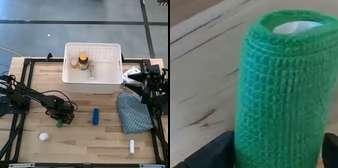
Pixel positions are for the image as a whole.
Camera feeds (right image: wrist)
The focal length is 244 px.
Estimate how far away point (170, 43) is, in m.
0.084
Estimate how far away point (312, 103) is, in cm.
8.4
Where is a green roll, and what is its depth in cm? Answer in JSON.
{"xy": [285, 100], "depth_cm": 8.1}
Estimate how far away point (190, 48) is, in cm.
8.6
